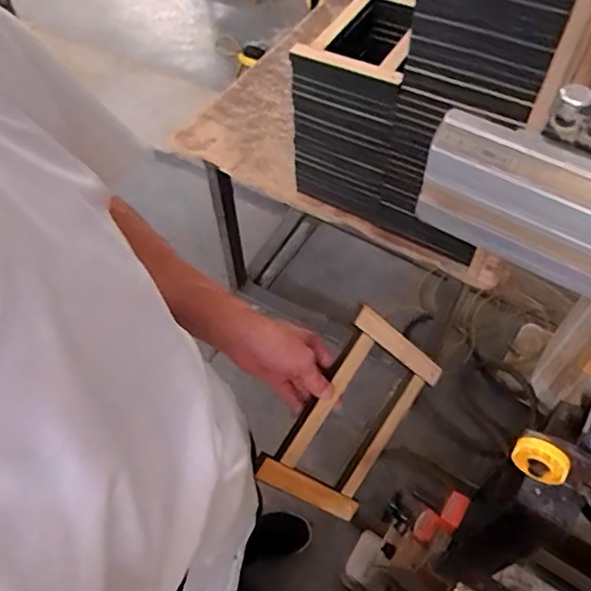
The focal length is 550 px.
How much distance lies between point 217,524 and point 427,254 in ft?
2.286

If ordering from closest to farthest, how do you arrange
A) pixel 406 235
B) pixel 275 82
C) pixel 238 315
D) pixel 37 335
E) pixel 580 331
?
1. pixel 37 335
2. pixel 238 315
3. pixel 406 235
4. pixel 580 331
5. pixel 275 82

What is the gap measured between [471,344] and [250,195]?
1045 mm

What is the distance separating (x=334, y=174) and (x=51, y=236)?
33.14 inches

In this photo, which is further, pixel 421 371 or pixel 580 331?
pixel 580 331

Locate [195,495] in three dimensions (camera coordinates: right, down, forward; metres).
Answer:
(-0.077, 0.154, 0.423)

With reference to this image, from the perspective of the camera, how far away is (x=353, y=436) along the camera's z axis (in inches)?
62.75

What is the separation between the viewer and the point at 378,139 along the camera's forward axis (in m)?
0.931

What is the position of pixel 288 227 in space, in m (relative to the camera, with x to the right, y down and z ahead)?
(-0.027, -0.265, 2.165)

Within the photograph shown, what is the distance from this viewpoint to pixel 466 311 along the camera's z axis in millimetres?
1856

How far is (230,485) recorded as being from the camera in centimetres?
51.1

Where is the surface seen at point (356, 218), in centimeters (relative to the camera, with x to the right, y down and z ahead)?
(12.2, -15.3, 109.9)

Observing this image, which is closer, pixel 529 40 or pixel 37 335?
pixel 37 335

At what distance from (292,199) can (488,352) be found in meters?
0.965

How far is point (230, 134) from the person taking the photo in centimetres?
128.1

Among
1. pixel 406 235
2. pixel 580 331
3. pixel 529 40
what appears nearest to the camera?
pixel 529 40

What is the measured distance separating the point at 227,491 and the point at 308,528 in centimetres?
101.9

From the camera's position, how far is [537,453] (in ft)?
1.666

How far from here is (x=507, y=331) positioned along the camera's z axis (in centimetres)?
178.9

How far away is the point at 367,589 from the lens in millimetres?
1327

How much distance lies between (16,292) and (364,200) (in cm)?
88.7

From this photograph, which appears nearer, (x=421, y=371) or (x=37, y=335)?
(x=37, y=335)

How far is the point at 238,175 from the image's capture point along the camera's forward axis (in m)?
1.176
